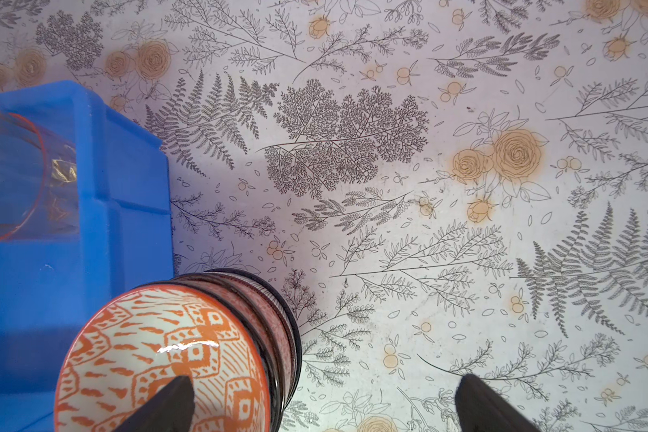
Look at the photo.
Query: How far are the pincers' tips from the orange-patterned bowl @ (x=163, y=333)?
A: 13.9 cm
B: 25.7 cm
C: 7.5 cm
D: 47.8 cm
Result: A: 13.9 cm
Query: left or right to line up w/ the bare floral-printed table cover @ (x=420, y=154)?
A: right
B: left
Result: A: right
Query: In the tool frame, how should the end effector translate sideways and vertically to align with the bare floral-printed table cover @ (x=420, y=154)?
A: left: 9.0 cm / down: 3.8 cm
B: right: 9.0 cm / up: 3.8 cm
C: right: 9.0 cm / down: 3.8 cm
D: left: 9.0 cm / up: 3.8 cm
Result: B: right: 9.0 cm / up: 3.8 cm
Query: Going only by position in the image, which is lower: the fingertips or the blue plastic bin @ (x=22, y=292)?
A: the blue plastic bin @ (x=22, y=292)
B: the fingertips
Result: B: the fingertips
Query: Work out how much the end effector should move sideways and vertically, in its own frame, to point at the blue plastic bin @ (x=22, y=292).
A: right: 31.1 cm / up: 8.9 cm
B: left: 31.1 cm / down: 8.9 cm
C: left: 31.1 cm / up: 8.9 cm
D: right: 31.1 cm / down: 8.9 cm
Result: B: left: 31.1 cm / down: 8.9 cm
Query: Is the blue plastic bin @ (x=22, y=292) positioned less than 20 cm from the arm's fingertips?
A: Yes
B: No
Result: B: No
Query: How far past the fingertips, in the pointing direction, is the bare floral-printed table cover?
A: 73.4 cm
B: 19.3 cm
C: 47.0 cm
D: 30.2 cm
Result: B: 19.3 cm
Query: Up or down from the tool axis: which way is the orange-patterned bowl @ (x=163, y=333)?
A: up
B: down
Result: B: down
